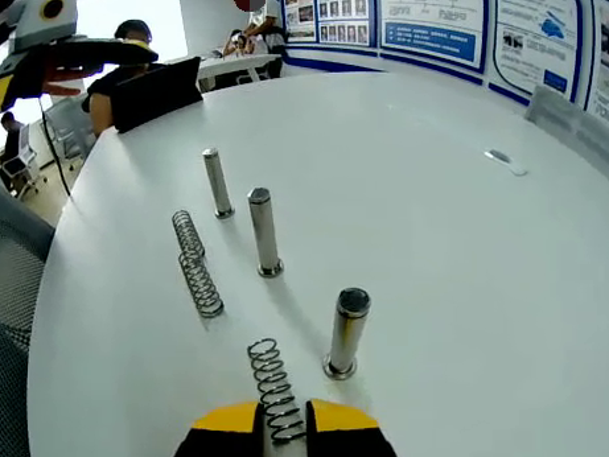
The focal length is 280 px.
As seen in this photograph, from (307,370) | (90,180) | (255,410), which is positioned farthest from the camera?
(90,180)

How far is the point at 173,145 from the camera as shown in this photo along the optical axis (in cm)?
38.2

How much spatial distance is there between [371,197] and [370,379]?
160 mm

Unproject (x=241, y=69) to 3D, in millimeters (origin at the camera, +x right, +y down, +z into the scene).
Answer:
(-467, -1280, 1912)

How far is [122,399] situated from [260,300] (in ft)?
0.335

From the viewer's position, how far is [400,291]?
16.1 cm

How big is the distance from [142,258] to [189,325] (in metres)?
0.083

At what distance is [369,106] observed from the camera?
0.489m

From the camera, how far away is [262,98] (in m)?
0.569

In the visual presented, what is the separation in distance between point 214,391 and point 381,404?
8.2 cm

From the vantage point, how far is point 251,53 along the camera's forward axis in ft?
7.797

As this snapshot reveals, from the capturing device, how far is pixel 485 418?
0.095 meters

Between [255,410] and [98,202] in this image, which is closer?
[255,410]

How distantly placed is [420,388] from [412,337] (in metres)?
0.030

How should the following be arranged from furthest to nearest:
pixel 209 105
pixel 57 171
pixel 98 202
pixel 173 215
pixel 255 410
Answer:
pixel 57 171 > pixel 209 105 > pixel 98 202 > pixel 173 215 > pixel 255 410

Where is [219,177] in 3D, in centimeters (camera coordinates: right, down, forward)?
(-6.4, -4.0, 20.4)

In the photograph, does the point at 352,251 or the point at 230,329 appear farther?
the point at 352,251

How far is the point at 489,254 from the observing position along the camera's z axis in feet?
0.607

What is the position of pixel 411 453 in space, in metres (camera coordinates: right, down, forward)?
(0.051, 0.098, 0.088)

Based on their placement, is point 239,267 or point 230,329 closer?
point 230,329

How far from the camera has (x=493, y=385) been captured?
0.108 metres

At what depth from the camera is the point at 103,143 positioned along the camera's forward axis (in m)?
0.495

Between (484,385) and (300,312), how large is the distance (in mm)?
114
